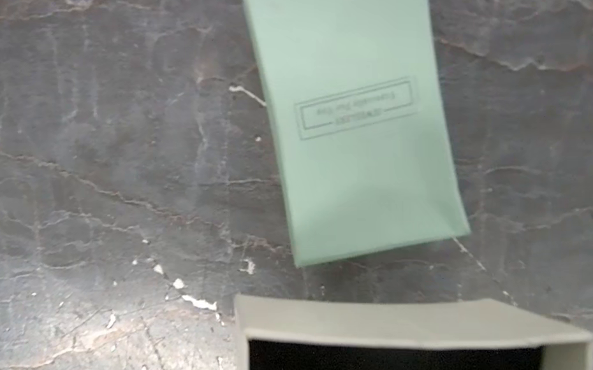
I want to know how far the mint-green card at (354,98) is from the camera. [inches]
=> The camera is 5.0 in from the mint-green card at (354,98).
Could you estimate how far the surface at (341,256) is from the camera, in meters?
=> Roughly 0.130 m from the viewpoint.
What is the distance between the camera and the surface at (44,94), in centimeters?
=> Around 15.2 cm.
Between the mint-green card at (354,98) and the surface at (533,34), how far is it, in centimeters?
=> Approximately 7.2 cm.
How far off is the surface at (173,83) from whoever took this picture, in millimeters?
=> That's 154 mm.
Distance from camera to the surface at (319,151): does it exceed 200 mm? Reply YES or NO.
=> NO
